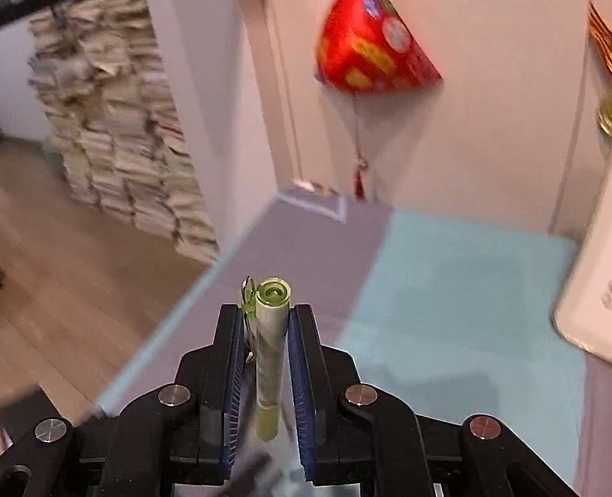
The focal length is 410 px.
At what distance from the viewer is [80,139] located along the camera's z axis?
4.212 feet

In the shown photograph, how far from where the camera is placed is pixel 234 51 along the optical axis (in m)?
0.64

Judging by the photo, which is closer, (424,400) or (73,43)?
(424,400)

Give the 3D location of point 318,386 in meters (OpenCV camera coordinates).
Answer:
(0.003, 0.030, 0.086)

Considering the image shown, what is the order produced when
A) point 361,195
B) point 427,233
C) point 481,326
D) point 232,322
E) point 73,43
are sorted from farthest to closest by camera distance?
1. point 73,43
2. point 361,195
3. point 427,233
4. point 481,326
5. point 232,322

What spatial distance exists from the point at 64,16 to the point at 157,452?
4.258 ft

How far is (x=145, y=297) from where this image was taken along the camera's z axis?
1.17 m

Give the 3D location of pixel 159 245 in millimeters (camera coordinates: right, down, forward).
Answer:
(-501, -5, 1338)

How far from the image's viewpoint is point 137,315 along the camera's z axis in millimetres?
1120

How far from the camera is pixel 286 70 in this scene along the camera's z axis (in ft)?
2.28

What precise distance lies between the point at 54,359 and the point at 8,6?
1031mm

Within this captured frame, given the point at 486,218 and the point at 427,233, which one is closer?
the point at 427,233

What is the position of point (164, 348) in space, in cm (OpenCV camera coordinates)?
(-14.5, 10.6, 39.7)

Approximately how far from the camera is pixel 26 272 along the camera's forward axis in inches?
51.06

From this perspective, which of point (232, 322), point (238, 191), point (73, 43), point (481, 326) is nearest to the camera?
point (232, 322)

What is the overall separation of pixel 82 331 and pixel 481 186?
1123mm

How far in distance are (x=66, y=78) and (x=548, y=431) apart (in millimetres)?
1430

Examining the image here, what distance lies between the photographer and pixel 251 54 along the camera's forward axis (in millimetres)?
635

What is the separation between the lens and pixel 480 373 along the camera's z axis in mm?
340

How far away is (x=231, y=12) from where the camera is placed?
58.7cm

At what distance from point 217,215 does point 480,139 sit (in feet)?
2.10

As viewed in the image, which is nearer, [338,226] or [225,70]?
[338,226]

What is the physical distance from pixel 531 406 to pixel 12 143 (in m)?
3.25
